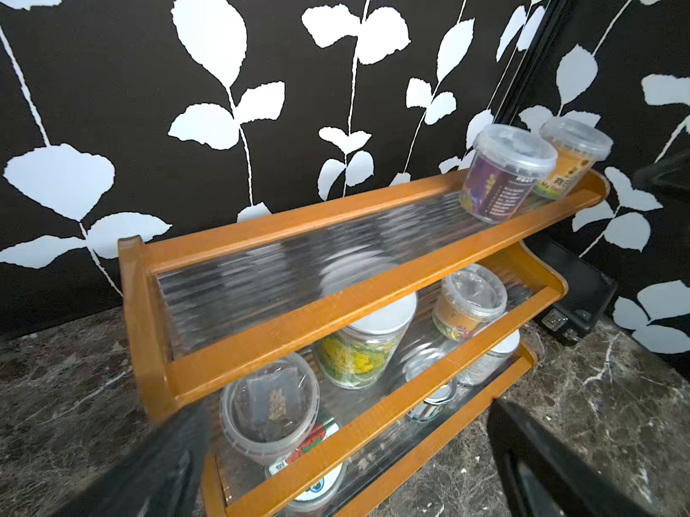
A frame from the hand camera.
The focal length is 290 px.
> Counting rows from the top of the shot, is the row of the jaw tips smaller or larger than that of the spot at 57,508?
The row number is smaller for the jaw tips.
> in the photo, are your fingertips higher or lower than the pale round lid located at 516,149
The fingertips are lower in the photo.
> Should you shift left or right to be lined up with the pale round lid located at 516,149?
Right, I think.
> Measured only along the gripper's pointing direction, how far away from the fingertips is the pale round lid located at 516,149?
18.7 cm or so.
